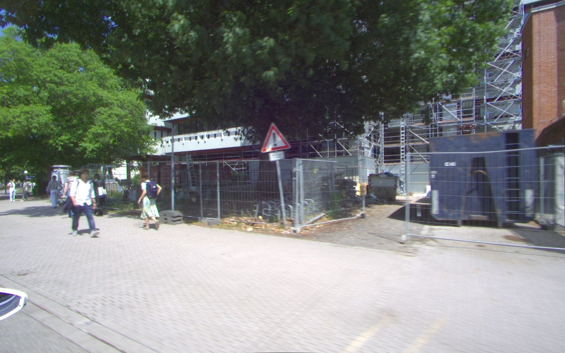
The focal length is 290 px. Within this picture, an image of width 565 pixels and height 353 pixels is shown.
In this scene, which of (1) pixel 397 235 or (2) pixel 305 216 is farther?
(2) pixel 305 216

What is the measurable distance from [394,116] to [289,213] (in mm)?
10011

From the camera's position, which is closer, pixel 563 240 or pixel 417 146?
pixel 563 240

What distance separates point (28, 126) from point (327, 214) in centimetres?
2471

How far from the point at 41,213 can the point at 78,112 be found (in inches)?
795

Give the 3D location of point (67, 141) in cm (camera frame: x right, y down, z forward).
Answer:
(-1854, -332, 2485)

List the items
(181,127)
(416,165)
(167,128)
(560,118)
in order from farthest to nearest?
(167,128) → (181,127) → (416,165) → (560,118)

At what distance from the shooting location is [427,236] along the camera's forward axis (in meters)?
7.48

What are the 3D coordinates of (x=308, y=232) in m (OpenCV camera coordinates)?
(0.70, 1.35, 7.94)

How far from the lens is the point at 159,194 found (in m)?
8.38

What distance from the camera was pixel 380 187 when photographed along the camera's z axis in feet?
58.4

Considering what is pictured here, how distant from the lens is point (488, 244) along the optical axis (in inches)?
230

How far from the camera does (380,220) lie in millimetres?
9941

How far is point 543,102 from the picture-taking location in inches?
673

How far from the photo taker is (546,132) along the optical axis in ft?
55.1

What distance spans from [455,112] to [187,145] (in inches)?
1292

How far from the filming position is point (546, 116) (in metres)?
17.0

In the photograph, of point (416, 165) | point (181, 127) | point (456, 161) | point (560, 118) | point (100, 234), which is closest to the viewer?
point (100, 234)

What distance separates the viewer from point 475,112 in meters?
33.5

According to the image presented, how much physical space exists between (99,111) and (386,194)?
2764 centimetres

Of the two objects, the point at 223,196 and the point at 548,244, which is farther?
the point at 223,196

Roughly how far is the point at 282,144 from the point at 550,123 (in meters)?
18.1

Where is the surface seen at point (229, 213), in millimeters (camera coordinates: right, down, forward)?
(-2119, 1212, 11460)
